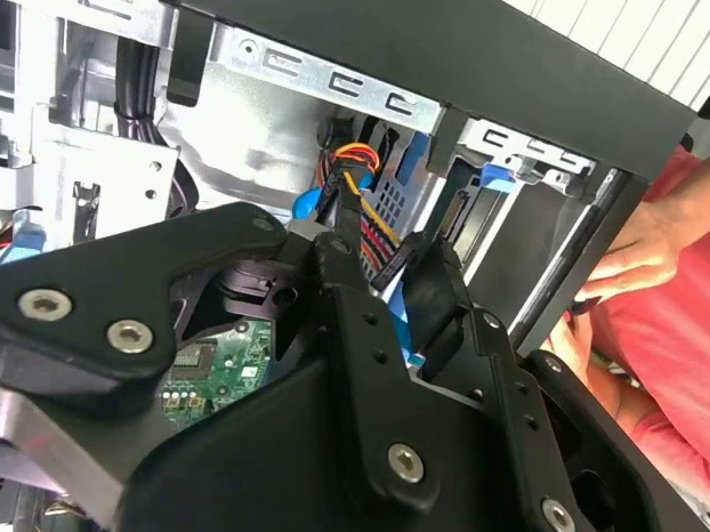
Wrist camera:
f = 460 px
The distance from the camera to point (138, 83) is 151 mm.
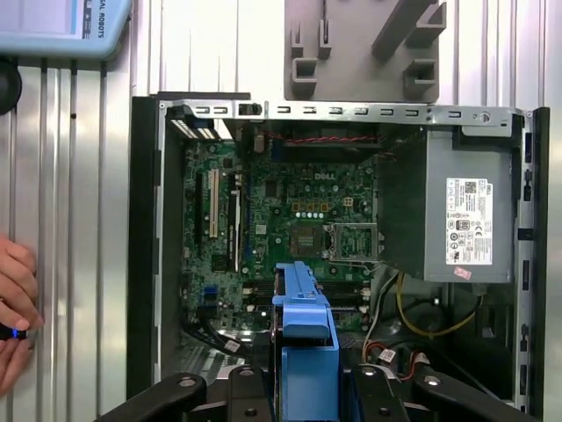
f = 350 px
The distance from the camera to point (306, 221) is 451 mm.
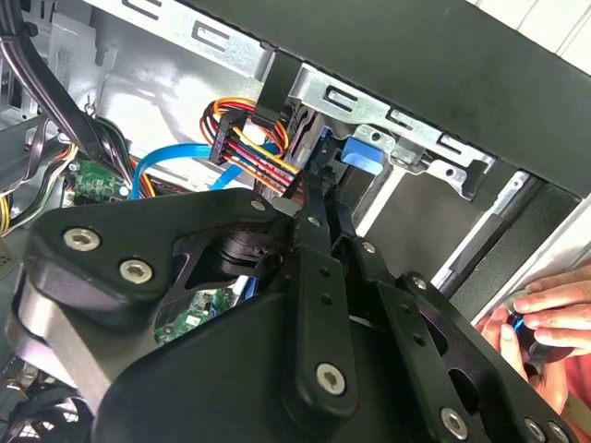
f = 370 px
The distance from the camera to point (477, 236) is 156 mm.
